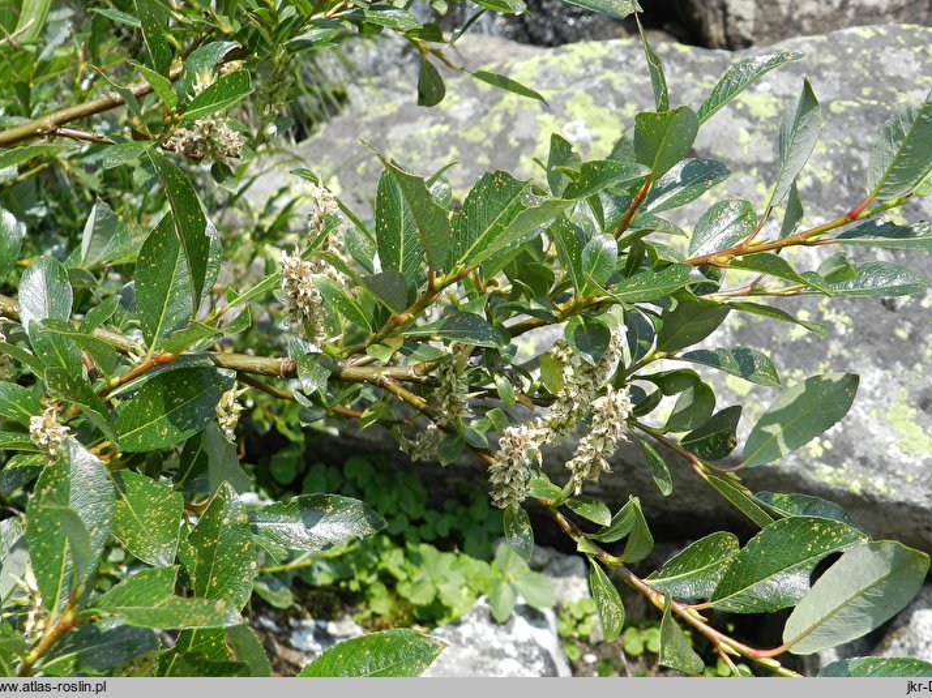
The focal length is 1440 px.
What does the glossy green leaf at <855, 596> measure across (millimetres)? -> 22 mm or so.
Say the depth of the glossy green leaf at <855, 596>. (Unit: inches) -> The glossy green leaf at <855, 596> sits about 15.9 in away.
